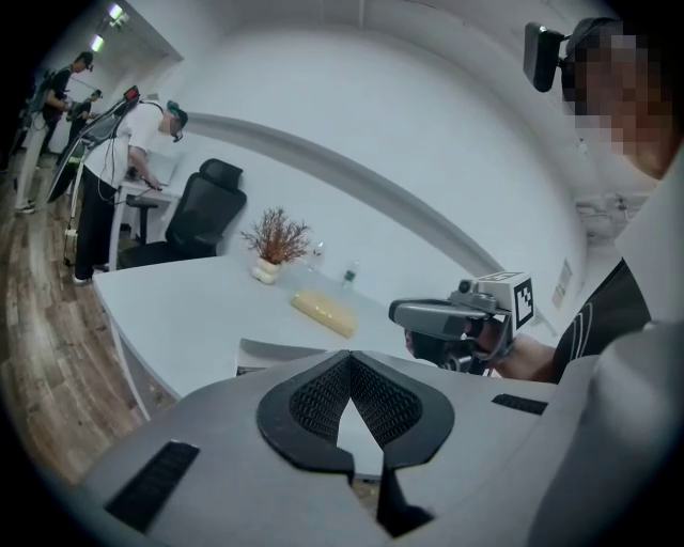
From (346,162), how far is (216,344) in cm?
108.1

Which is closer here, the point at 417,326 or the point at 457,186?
the point at 417,326

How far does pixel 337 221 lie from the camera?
1.04 metres

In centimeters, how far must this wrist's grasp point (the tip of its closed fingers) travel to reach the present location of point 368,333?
53.2

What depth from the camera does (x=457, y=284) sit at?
110.9 centimetres

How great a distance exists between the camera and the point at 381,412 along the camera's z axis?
0.233 ft

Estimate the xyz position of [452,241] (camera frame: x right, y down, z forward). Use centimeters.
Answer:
(79.6, -23.0, 106.3)

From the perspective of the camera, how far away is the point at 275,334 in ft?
1.14

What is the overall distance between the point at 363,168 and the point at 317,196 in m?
0.35

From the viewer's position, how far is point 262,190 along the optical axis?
3.263 ft

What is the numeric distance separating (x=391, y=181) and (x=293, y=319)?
0.90 metres

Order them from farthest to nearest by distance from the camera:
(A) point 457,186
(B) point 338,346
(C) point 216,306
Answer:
(A) point 457,186 > (B) point 338,346 > (C) point 216,306

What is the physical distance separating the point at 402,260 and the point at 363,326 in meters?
0.62

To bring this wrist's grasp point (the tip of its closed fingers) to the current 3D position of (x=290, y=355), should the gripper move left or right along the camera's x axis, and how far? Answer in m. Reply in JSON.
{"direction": "left", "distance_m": 0.107}

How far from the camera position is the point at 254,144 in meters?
0.94

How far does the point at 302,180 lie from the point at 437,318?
114.9 cm

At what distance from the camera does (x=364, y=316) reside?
0.76 metres

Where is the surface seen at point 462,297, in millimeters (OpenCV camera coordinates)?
(160, 34, 193)

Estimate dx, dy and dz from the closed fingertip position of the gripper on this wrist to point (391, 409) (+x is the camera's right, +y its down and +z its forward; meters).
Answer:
(0.015, 0.015, -0.045)

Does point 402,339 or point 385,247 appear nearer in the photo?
point 402,339

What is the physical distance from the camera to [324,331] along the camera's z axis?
469 millimetres

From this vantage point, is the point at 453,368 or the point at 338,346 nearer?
the point at 453,368

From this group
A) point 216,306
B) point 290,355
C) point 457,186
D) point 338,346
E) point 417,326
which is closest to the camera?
point 417,326

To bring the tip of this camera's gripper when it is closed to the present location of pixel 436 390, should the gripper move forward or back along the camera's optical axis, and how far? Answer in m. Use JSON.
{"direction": "back", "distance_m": 0.055}

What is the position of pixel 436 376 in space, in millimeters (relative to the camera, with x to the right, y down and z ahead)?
(46, 52, 66)

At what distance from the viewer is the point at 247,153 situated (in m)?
0.94

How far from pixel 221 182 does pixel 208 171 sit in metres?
0.14
